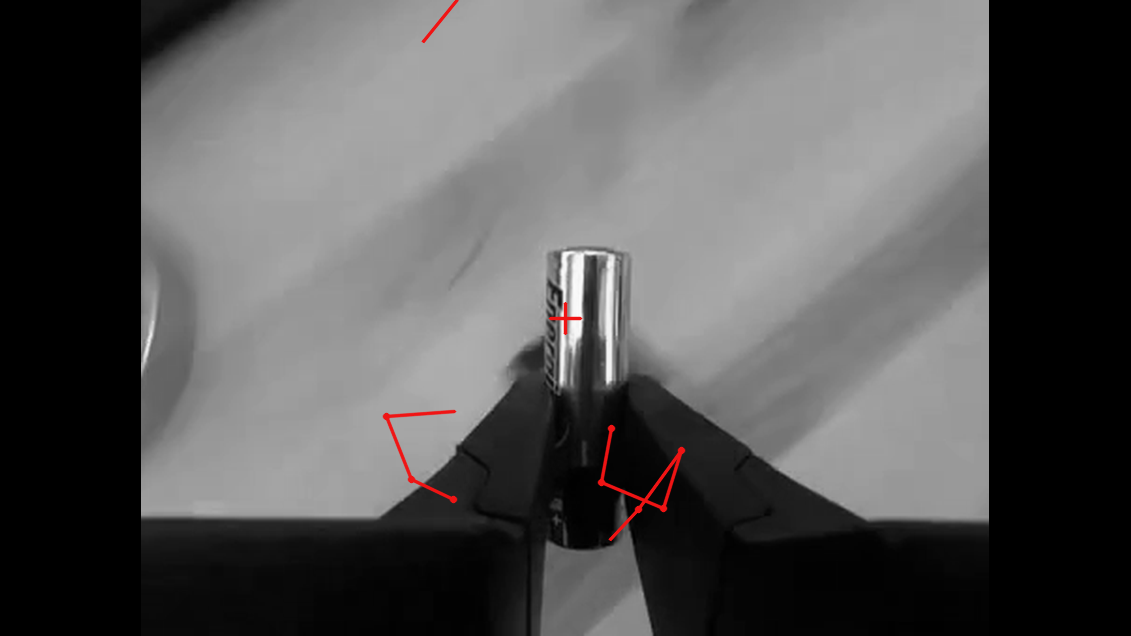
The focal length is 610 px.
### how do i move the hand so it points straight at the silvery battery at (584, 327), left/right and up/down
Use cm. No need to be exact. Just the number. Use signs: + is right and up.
(+0, +2)

